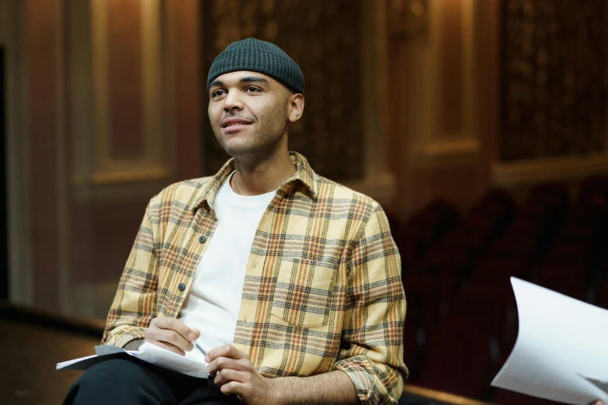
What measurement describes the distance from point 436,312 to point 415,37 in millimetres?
6431

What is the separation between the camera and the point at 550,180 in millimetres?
15461

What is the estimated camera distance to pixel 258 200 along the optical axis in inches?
121

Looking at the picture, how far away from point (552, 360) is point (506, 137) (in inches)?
477

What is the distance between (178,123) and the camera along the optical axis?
9.35 meters

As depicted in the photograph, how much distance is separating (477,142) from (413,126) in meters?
1.30

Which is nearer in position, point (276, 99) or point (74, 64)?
point (276, 99)

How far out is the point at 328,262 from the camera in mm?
2936

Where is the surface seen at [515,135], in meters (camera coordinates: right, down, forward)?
(1.77, -0.56, 14.80)

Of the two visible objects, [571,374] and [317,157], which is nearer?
[571,374]

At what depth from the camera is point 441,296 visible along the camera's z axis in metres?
6.28

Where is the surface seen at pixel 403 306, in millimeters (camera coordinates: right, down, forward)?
(170, 177, 3016)

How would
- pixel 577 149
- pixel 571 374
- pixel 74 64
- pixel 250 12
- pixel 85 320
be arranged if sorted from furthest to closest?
pixel 577 149 → pixel 250 12 → pixel 74 64 → pixel 85 320 → pixel 571 374

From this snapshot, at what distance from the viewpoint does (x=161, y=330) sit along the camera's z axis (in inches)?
109

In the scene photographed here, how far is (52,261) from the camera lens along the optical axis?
866 cm

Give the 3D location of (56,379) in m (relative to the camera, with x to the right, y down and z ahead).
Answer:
(-0.64, 0.46, 4.55)

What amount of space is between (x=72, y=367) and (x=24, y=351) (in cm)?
257

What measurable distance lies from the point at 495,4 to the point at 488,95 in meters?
0.72

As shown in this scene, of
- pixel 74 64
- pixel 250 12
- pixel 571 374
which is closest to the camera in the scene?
pixel 571 374

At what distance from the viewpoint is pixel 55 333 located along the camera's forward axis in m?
5.80

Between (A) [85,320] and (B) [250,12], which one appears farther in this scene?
(B) [250,12]

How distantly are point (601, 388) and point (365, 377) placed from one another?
0.46 metres

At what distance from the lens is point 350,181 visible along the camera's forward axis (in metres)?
11.6
